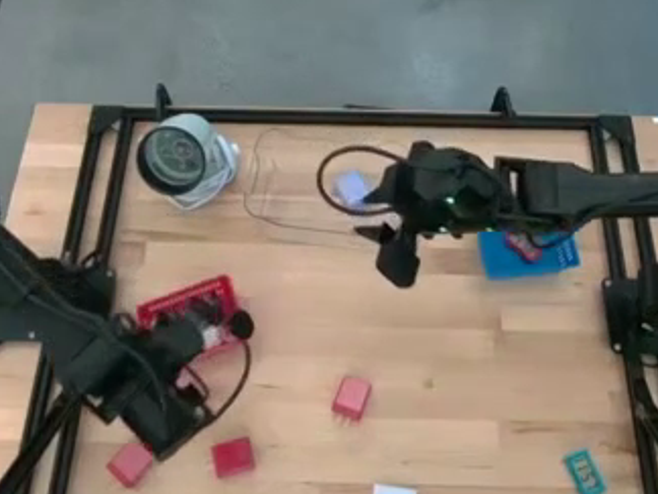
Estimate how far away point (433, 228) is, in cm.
77.8
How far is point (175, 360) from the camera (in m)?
0.766
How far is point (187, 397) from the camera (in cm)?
77.9
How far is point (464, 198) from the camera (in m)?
0.682
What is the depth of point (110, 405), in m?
0.653
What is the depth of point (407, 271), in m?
0.774
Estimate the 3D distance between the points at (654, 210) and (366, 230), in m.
0.337
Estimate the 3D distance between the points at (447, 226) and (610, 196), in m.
0.182
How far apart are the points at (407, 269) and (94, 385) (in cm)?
36.4
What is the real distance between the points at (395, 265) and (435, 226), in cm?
6.9
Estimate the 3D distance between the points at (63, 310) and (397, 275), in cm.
36.3
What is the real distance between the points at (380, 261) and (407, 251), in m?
0.036
